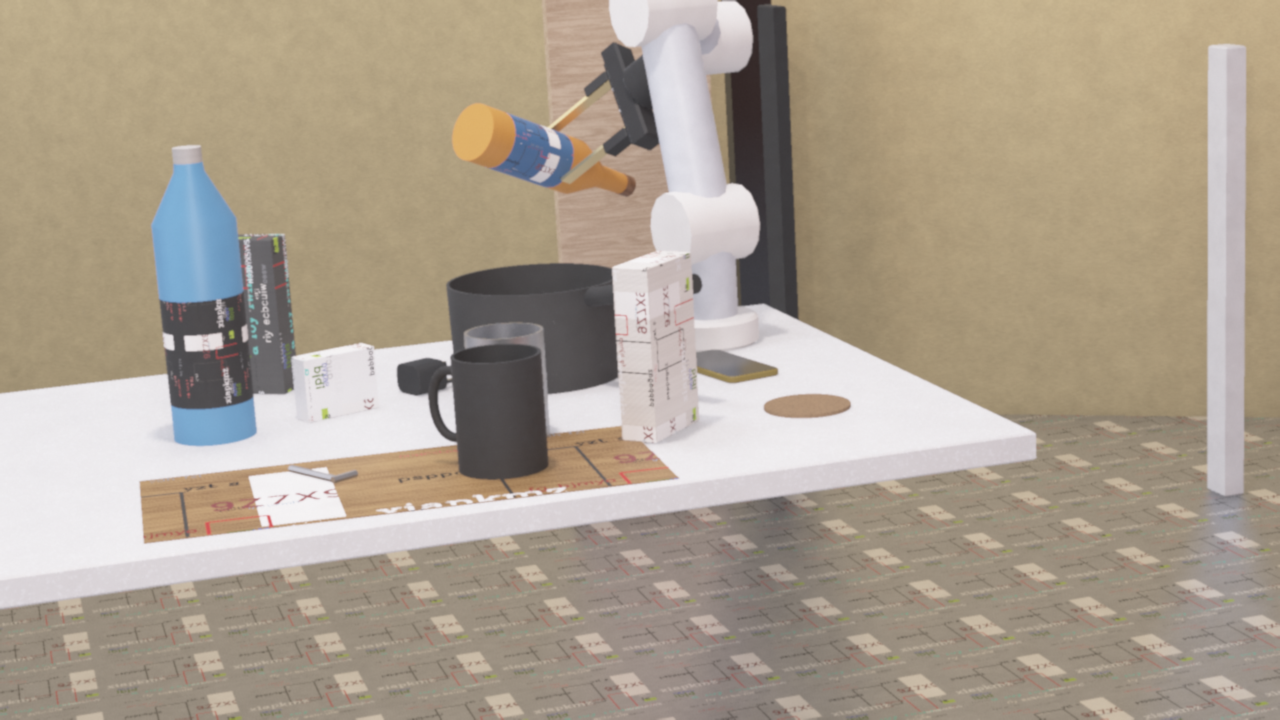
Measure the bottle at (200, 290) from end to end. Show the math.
True size ≈ 31.3 cm
Endpoints: (186, 146), (217, 444)
Size in pixels = √((217 - 186)² + (444 - 146)²) = 300 px
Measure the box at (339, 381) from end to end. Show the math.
True size ≈ 9.3 cm
Endpoints: (294, 391), (375, 375)
Size in pixels = √((375 - 294)² + (391 - 375)²) = 83 px
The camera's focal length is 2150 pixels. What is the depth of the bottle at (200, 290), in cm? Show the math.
Distance = focal length × true size / size in pixels = 2150 × 31.3 / 300 = 224.3 cm
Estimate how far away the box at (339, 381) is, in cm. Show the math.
Distance = focal length × true size / size in pixels = 2150 × 9.3 / 83 = 240.9 cm
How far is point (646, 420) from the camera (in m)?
2.172
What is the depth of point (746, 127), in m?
5.491
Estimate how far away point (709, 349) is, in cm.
257.3
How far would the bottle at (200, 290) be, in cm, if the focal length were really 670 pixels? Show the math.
Distance = focal length × true size / size in pixels = 670 × 31.3 / 300 = 69.9 cm
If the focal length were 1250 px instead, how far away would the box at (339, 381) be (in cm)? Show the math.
Distance = focal length × true size / size in pixels = 1250 × 9.3 / 83 = 140.1 cm
